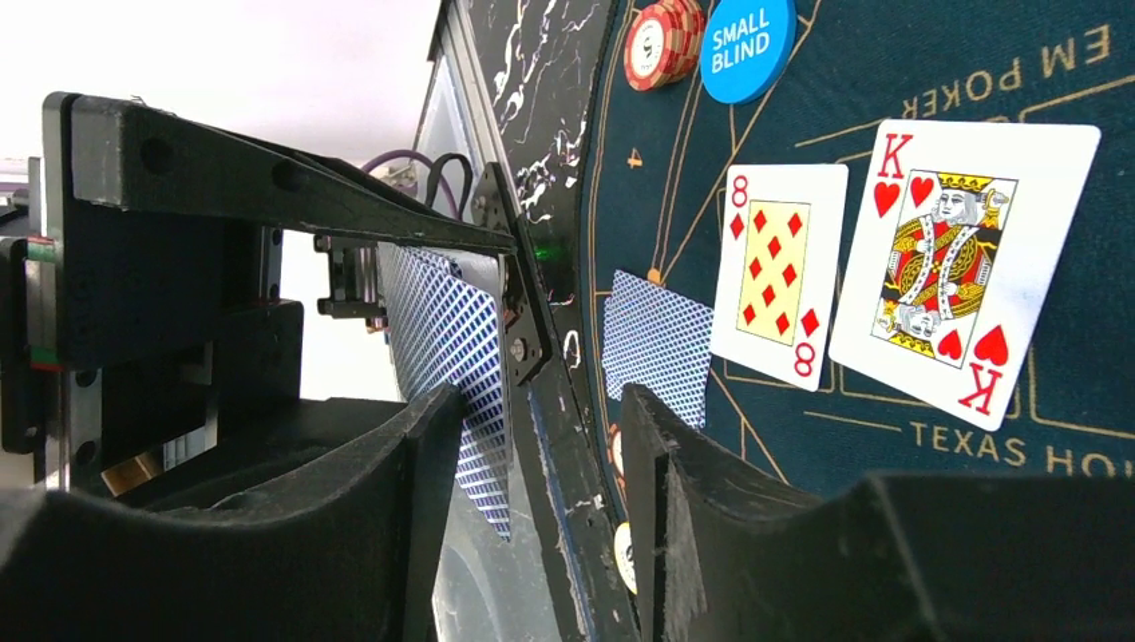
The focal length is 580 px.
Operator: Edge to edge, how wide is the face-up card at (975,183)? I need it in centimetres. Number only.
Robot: 6.1
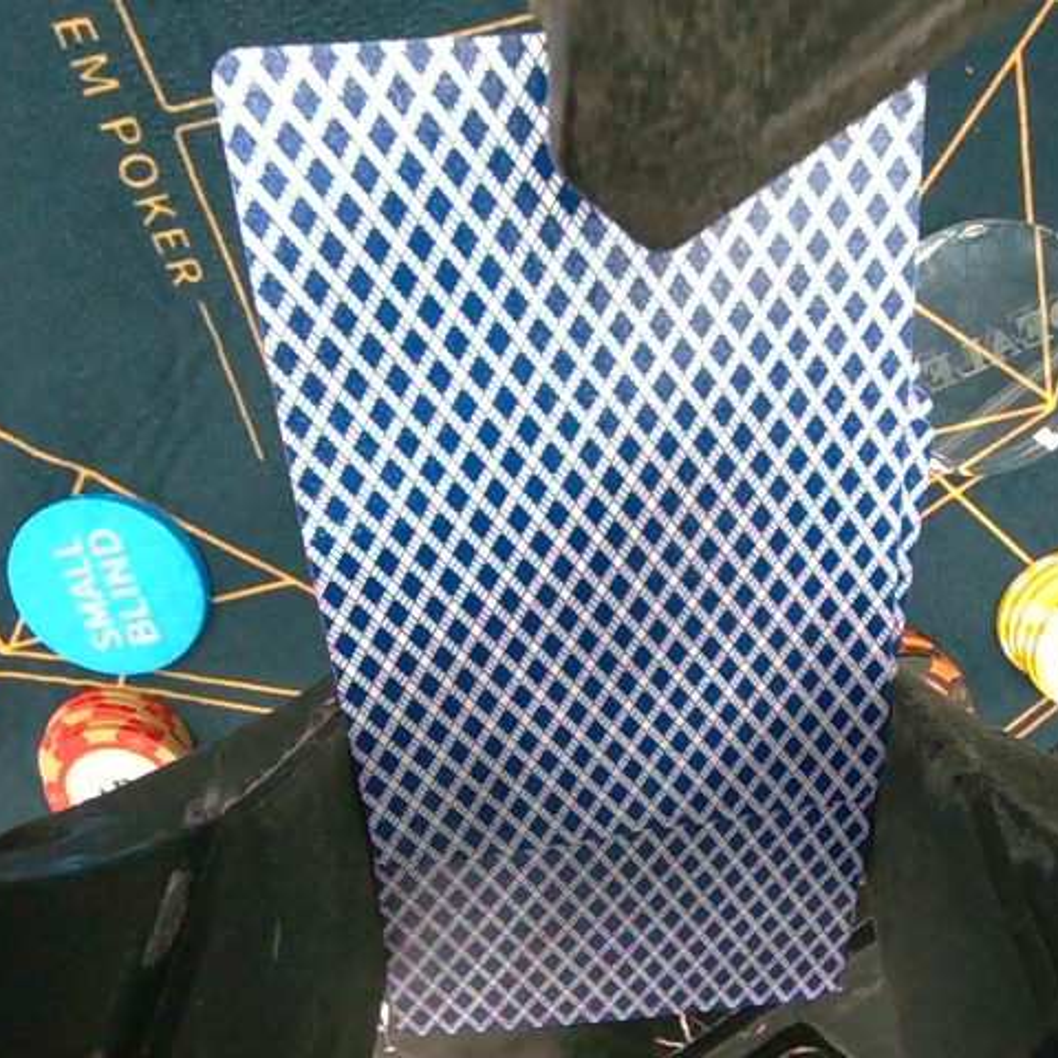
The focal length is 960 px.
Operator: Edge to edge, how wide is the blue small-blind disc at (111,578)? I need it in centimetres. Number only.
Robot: 5.1
